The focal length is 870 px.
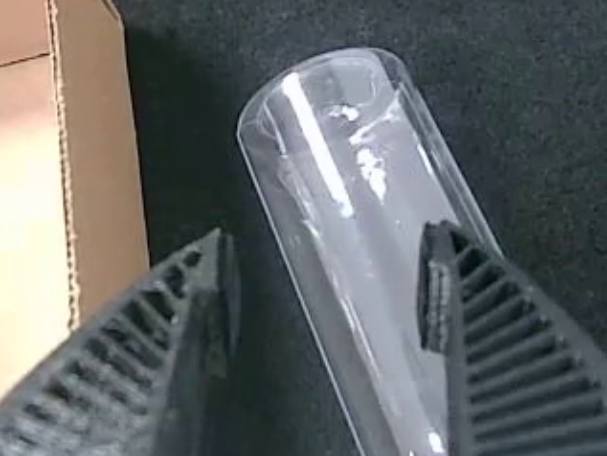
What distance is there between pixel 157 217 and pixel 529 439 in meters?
0.144

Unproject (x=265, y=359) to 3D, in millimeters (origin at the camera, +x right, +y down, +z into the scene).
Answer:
(-9, 30, 206)

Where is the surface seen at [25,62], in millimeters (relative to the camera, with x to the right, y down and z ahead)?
(-80, -48, 250)

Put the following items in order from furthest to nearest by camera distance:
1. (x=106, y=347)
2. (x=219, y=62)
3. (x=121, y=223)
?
(x=219, y=62) > (x=121, y=223) > (x=106, y=347)

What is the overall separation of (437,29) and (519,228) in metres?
0.057

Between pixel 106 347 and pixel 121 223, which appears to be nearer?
pixel 106 347

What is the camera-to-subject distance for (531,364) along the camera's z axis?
0.346 feet

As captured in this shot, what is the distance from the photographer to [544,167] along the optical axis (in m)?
0.202

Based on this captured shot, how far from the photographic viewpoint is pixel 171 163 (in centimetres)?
22.7

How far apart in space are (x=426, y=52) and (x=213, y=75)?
57 mm

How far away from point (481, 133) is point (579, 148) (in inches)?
0.90

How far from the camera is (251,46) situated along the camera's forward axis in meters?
0.232

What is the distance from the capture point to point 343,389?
198mm

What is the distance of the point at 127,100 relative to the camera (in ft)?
0.733

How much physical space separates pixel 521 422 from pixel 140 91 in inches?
6.52

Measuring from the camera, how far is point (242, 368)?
0.207m

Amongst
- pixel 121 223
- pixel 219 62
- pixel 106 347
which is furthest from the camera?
pixel 219 62

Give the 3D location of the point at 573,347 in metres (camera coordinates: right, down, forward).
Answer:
(0.033, 0.014, 0.106)

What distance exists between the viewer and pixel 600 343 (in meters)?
0.188

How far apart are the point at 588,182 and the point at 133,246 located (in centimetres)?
10.4

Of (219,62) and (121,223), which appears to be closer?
(121,223)

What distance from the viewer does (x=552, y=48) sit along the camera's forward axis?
0.211 m
